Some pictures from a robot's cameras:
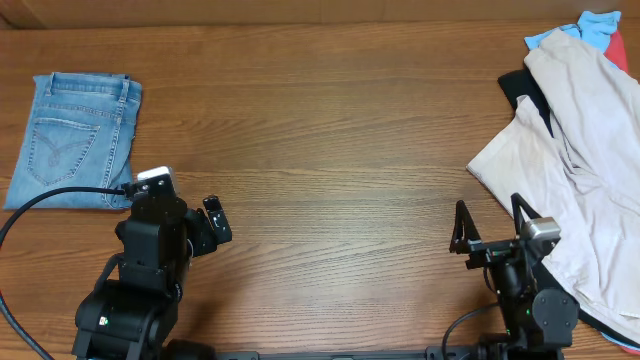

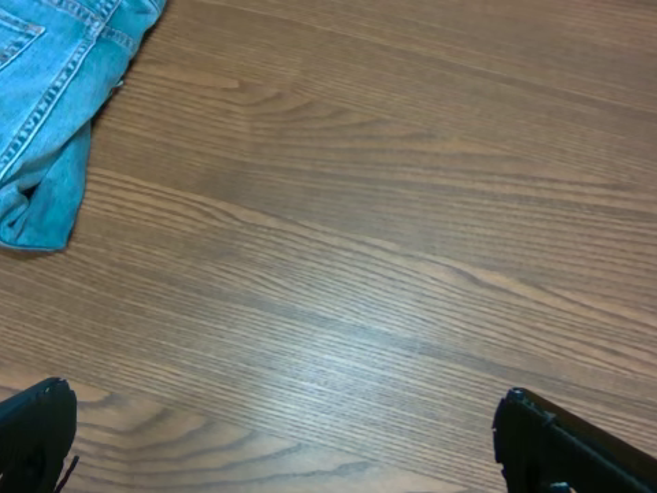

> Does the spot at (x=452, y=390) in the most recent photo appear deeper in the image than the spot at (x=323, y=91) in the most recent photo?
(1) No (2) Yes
1
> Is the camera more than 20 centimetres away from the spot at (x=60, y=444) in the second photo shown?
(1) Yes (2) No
2
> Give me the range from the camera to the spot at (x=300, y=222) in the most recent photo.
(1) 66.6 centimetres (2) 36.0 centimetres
2
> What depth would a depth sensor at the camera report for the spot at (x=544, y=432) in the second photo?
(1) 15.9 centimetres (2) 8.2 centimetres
2
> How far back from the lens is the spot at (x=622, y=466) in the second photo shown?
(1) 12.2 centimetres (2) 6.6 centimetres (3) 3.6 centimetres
2
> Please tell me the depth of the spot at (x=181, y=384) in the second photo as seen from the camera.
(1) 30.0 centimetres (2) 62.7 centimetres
1
